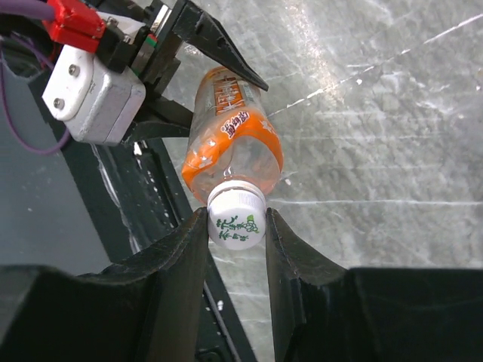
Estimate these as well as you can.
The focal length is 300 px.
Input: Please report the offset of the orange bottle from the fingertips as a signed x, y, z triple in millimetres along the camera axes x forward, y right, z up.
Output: (27, -2, 28)
